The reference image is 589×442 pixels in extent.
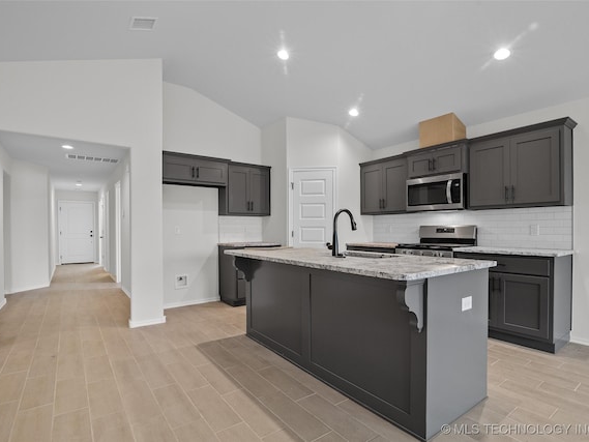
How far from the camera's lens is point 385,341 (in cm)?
208

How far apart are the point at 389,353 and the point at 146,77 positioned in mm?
4138

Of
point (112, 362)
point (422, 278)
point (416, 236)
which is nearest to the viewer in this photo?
point (422, 278)

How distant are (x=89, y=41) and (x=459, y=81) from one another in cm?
397

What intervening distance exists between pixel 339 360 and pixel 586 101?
3.64m

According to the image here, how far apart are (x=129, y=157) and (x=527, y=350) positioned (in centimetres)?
486

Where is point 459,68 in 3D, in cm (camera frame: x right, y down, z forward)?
(176, -162, 351)

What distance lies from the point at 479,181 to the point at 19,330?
225 inches

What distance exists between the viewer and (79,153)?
4742mm

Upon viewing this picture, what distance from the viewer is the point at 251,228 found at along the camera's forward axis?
227 inches

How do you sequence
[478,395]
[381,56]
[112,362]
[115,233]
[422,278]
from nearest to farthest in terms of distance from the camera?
[422,278], [478,395], [112,362], [381,56], [115,233]

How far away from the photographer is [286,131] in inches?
207

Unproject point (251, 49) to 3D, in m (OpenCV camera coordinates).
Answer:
(-0.51, -2.02, 3.90)

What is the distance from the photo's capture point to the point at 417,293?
6.02 feet

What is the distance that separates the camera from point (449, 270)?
6.04 ft

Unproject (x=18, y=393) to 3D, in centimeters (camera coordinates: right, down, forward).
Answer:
(-202, 127, 245)

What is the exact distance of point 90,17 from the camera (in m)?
3.05

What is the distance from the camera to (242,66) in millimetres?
4296

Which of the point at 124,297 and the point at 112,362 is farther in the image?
the point at 124,297

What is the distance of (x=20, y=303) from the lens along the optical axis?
5201 mm

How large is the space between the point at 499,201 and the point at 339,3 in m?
2.74

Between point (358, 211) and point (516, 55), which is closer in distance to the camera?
point (516, 55)
